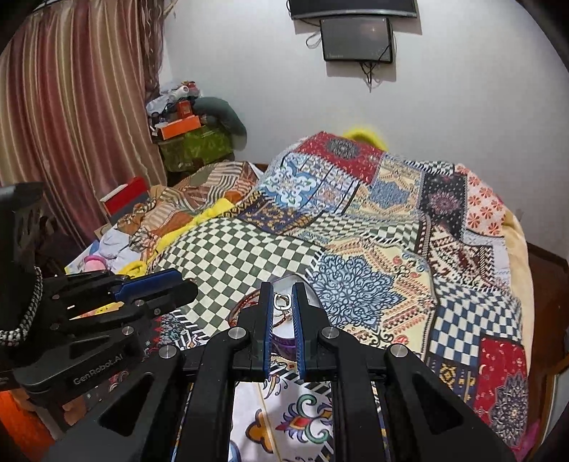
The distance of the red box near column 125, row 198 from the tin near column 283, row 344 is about 120.2 centimeters.
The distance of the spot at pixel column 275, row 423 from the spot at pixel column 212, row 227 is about 31.2 centimeters.
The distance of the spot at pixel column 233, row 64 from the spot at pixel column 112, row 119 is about 103.2 centimeters.
